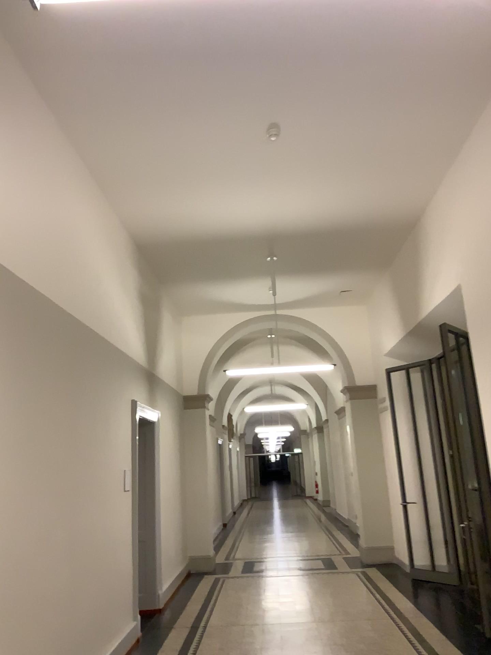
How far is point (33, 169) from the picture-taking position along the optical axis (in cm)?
382

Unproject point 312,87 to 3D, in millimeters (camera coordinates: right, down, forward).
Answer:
(521, -1799, 4195)

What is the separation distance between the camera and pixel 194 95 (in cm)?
420

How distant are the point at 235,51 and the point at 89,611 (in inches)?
174

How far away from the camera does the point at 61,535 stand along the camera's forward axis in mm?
3912

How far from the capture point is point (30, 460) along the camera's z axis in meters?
3.47

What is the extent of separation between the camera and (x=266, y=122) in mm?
4617

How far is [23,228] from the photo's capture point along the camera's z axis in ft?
11.9

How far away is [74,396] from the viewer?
4355 millimetres

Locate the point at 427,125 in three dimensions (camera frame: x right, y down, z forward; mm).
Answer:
(1602, -1710, 4773)

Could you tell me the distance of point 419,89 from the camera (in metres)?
4.30

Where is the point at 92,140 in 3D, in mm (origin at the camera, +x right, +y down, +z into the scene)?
(-1315, -1551, 4699)

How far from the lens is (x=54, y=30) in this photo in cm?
354

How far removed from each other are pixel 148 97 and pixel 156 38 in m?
0.61

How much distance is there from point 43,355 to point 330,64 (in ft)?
9.62
